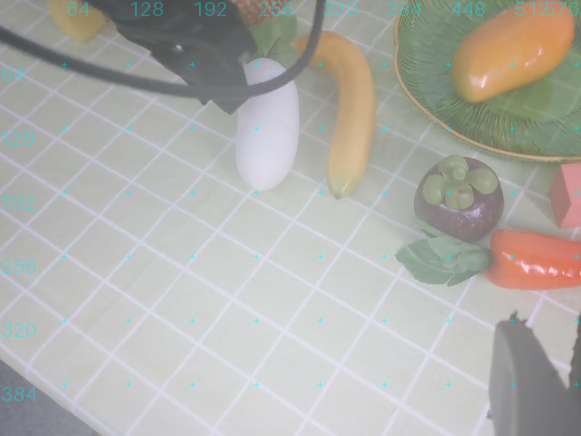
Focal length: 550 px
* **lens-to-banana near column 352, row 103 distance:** 45.6 cm
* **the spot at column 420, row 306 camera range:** 39.0 cm
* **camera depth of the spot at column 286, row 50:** 51.1 cm
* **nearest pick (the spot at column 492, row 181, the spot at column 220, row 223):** the spot at column 492, row 181
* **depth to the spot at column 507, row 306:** 38.0 cm
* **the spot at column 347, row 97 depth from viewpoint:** 46.1 cm
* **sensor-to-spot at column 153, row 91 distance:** 33.3 cm
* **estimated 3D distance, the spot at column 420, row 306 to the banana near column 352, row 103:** 17.8 cm
